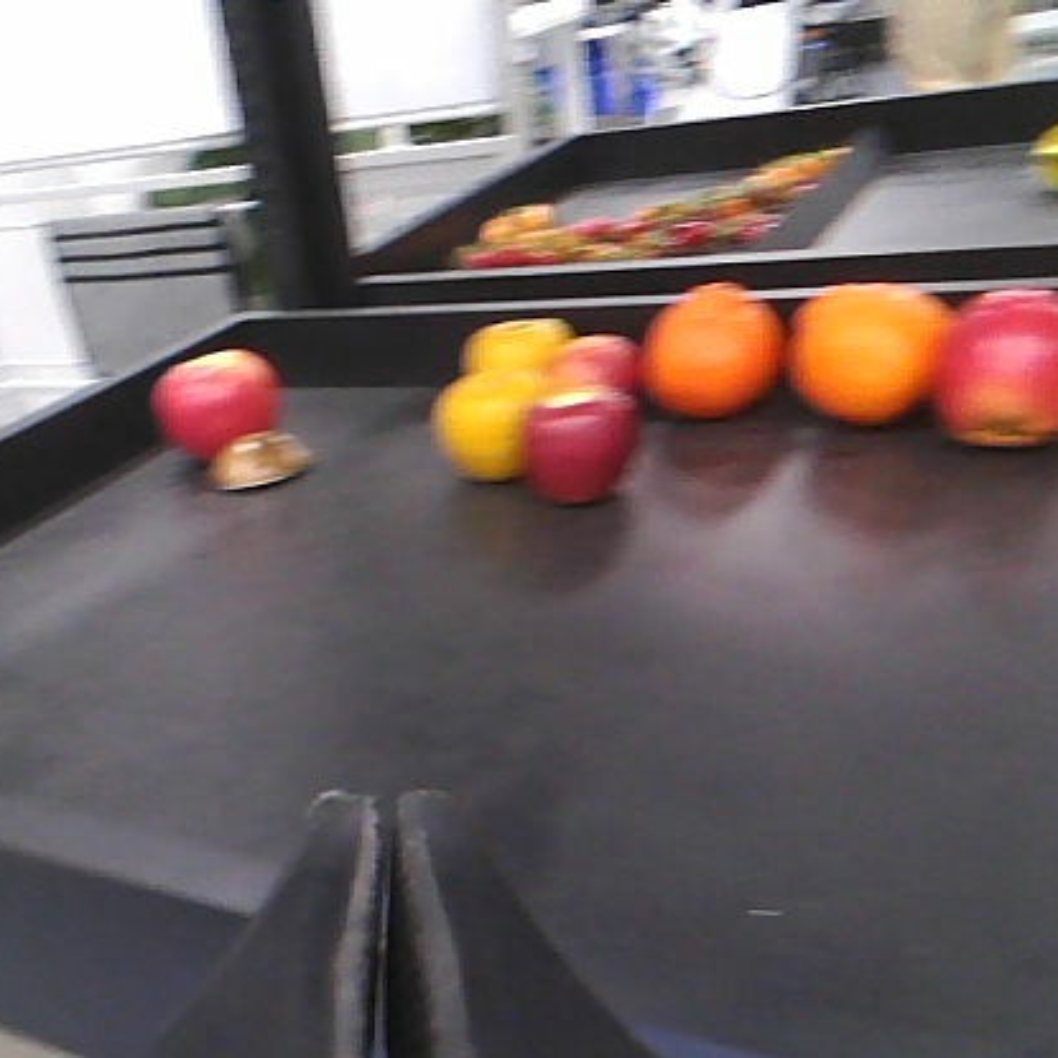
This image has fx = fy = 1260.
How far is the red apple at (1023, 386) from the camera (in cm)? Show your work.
Real size ~ 9.5 cm
Edges: (1023, 289), (1023, 444)
Apparent size = 444 - 289 = 155 px
Distance = focal length * real size / apparent size = 1260 * 9.5 / 155 = 77.2 cm
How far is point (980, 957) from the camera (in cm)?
43.7
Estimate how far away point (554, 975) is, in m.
0.084
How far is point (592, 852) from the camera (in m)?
0.523
